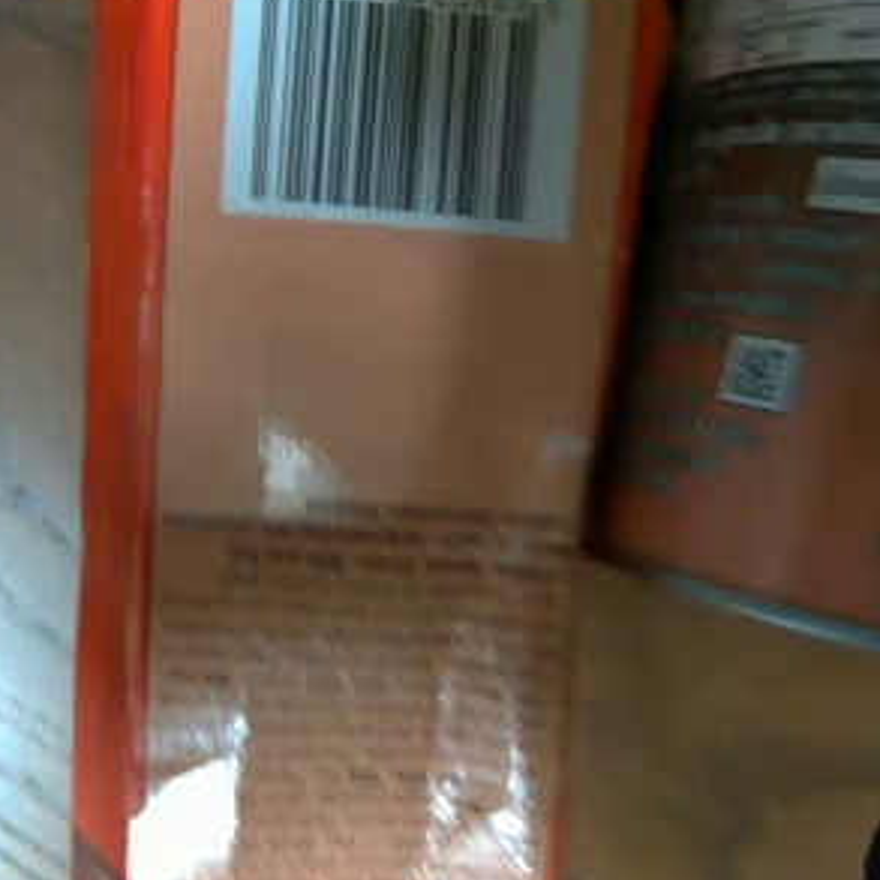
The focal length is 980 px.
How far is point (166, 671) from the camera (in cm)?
11.6
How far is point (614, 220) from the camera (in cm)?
11.5
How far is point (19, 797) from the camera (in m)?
0.16
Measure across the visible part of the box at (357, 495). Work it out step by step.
True size ≈ 6.4 cm
Opposite edges: (84, 488), (580, 501)
Size in pixels = √((580 - 84)² + (501 - 488)²) = 496 px
